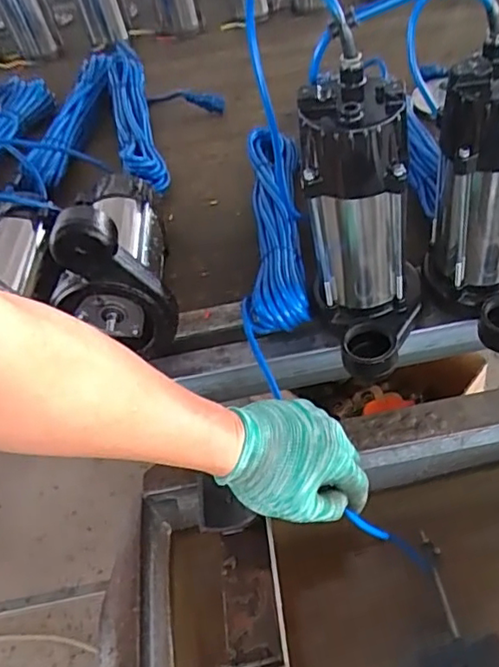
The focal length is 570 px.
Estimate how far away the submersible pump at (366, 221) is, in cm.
53.0
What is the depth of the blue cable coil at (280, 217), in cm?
69.4
